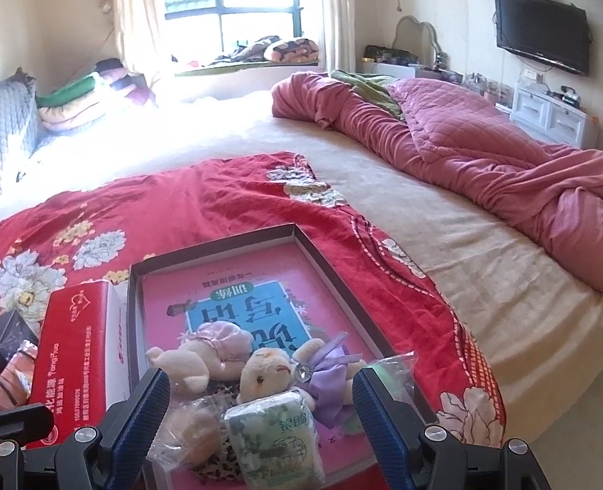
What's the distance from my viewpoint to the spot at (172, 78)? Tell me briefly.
The spot at (172, 78) appears at a camera distance of 220 centimeters.

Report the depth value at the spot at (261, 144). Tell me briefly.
Measured from the camera, the spot at (261, 144) is 85 centimeters away.

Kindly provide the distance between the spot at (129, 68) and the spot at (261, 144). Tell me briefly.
Between the spot at (129, 68) and the spot at (261, 144), the distance is 215 centimeters.

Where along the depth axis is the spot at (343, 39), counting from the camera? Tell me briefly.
In this image, the depth of the spot at (343, 39) is roughly 251 centimeters.

